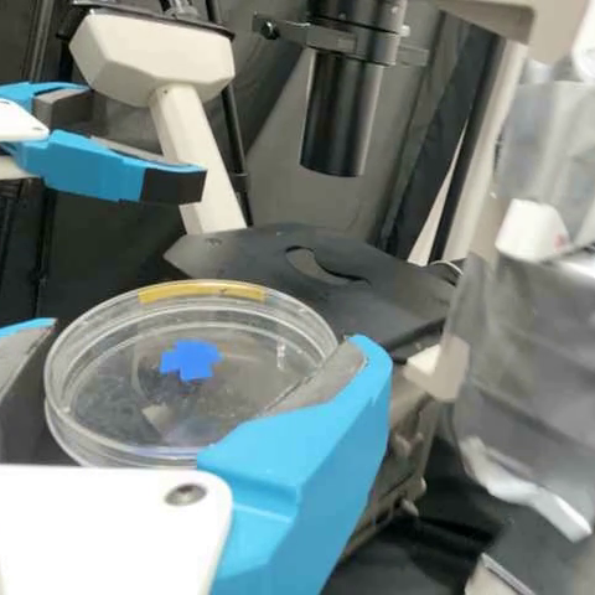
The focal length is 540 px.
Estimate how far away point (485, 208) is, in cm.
28.7
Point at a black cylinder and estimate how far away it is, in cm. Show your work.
Position in the image: (346, 86)
Opposite edges: (307, 109), (372, 121)
Apparent size = √((372 - 307)² + (121 - 109)²) = 66 px
Real size ≈ 4.3 cm
Depth = focal length × real size / apparent size = 540 × 4.3 / 66 = 35.2 cm
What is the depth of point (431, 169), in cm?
129.0
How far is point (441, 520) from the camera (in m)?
0.430
